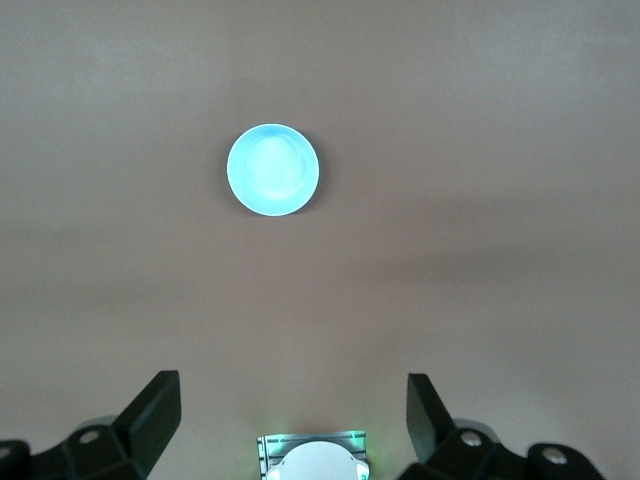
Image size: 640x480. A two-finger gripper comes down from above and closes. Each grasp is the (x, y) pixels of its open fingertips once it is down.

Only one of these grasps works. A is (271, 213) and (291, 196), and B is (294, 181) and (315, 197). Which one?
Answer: B

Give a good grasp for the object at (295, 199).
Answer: [[294, 181], [317, 195]]

